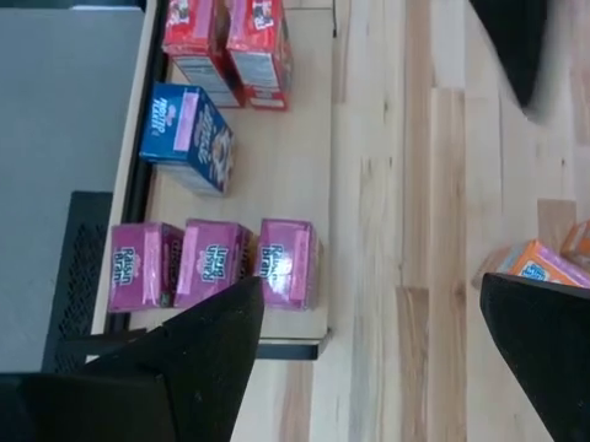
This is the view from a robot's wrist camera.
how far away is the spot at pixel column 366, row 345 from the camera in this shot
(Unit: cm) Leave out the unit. 45.8
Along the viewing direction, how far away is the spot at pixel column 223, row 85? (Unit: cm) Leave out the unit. 44.6
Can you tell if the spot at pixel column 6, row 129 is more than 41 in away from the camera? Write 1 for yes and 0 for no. 1
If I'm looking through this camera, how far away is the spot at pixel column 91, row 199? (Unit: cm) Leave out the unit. 84.4
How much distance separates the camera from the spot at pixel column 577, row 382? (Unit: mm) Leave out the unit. 65
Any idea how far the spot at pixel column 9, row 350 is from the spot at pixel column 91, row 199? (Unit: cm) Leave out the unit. 88.2
